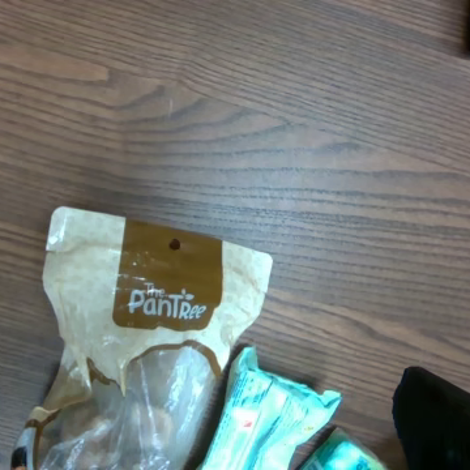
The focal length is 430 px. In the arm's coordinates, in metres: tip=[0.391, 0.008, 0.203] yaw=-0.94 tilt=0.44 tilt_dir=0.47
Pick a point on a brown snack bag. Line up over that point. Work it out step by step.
Brown snack bag: pixel (156, 289)
Going straight down, the gripper lands at: (169, 287)
Error right in the picture ≈ -0.008 m
Error up in the picture ≈ 0.000 m
Picture right, in the arm's axes = (cos(yaw), sin(yaw)) = (cos(-0.94), sin(-0.94)) = (0.590, -0.808)
Picture up, in the arm's axes = (-sin(yaw), cos(yaw)) = (0.808, 0.590)
Move = error right * picture right + error up * picture up = -0.008 * (0.590, -0.808) + 0.000 * (0.808, 0.590) = (-0.005, 0.006) m
Goal = tip + move = (0.391, 0.008) + (-0.005, 0.006) = (0.386, 0.014) m
Length of the move = sqrt((-0.005)^2 + 0.006^2) = 0.008 m
Lined up to begin with (within 0.02 m)? 0.008 < 0.02, so yes
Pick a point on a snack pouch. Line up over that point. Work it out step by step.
Snack pouch: pixel (274, 413)
Going straight down, the gripper lands at: (169, 287)
Error right in the picture ≈ 0.070 m
Error up in the picture ≈ -0.086 m
Picture right, in the arm's axes = (cos(yaw), sin(yaw)) = (cos(-0.94), sin(-0.94)) = (0.590, -0.808)
Picture up, in the arm's axes = (-sin(yaw), cos(yaw)) = (0.808, 0.590)
Move = error right * picture right + error up * picture up = 0.070 * (0.590, -0.808) + (-0.086) * (0.808, 0.590) = (-0.028, -0.107) m
Goal = tip + move = (0.391, 0.008) + (-0.028, -0.107) = (0.363, -0.099) m
Length of the move = sqrt((-0.028)^2 + (-0.107)^2) = 0.111 m
Lined up to begin with (within 0.02 m)? 0.111 >= 0.02, so no
